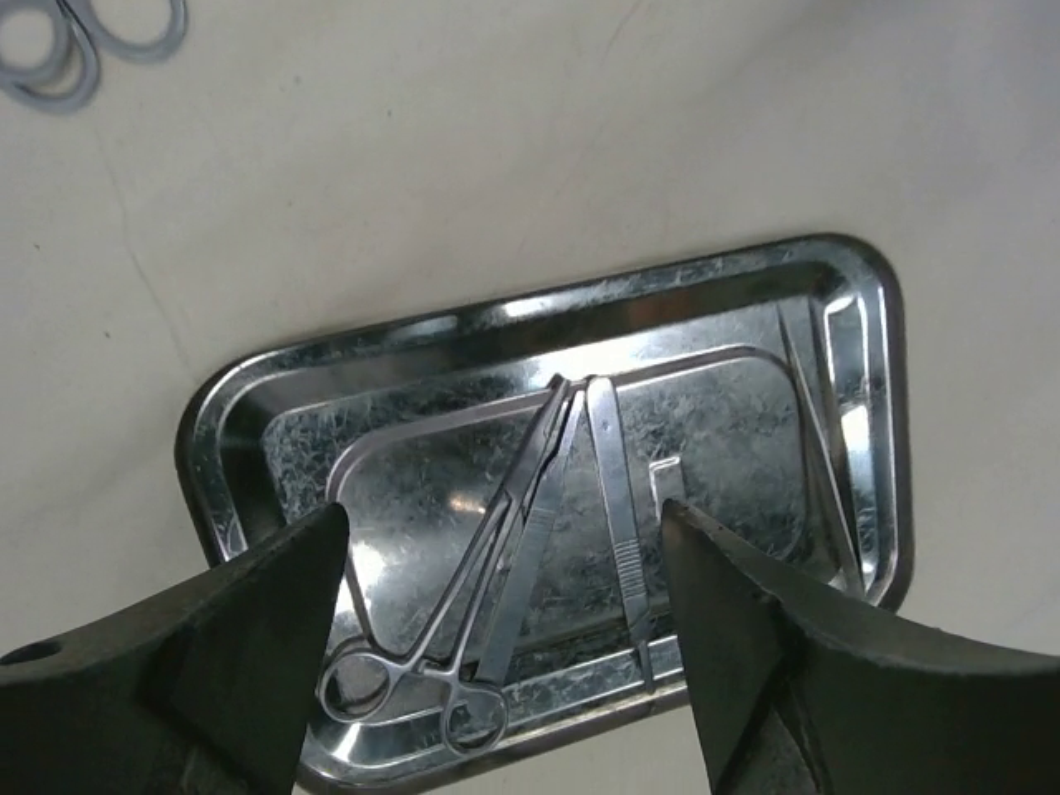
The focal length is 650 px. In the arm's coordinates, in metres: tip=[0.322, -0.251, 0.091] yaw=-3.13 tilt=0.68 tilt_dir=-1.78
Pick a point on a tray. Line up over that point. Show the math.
Tray: pixel (395, 421)
Where the gripper would land: (477, 438)
Error right in the image: about -0.026 m
Error up in the image: about 0.007 m
Image right, in the arm's axes = (cos(yaw), sin(yaw)) = (cos(-3.13), sin(-3.13)) = (-1.000, -0.012)
Image up, in the arm's axes = (-sin(yaw), cos(yaw)) = (0.012, -1.000)
Move = error right * image right + error up * image up = -0.026 * (-1.000, -0.012) + 0.007 * (0.012, -1.000) = (0.026, -0.007) m
Goal = tip + move = (0.322, -0.251) + (0.026, -0.007) = (0.348, -0.258) m
Length of the move = sqrt(0.026^2 + (-0.007)^2) = 0.027 m
Lined up already (within 0.02 m)? 0.027 >= 0.02, so no
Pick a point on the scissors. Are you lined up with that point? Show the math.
Scissors: pixel (476, 699)
Where the gripper would land: (477, 438)
Error right in the image: about -0.001 m
Error up in the image: about -0.097 m
Image right, in the arm's axes = (cos(yaw), sin(yaw)) = (cos(-3.13), sin(-3.13)) = (-1.000, -0.012)
Image up, in the arm's axes = (-sin(yaw), cos(yaw)) = (0.012, -1.000)
Move = error right * image right + error up * image up = -0.001 * (-1.000, -0.012) + (-0.097) * (0.012, -1.000) = (0.000, 0.097) m
Goal = tip + move = (0.322, -0.251) + (0.000, 0.097) = (0.322, -0.154) m
Length of the move = sqrt(0.000^2 + 0.097^2) = 0.097 m
Lined up (within 0.02 m)? 0.097 >= 0.02, so no
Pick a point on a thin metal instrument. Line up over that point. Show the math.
Thin metal instrument: pixel (602, 398)
Where the gripper would land: (477, 438)
Error right in the image: about 0.043 m
Error up in the image: about 0.014 m
Image right, in the arm's axes = (cos(yaw), sin(yaw)) = (cos(-3.13), sin(-3.13)) = (-1.000, -0.012)
Image up, in the arm's axes = (-sin(yaw), cos(yaw)) = (0.012, -1.000)
Move = error right * image right + error up * image up = 0.043 * (-1.000, -0.012) + 0.014 * (0.012, -1.000) = (-0.043, -0.015) m
Goal = tip + move = (0.322, -0.251) + (-0.043, -0.015) = (0.279, -0.266) m
Length of the move = sqrt((-0.043)^2 + (-0.015)^2) = 0.046 m
Lined up already (within 0.02 m)? 0.046 >= 0.02, so no
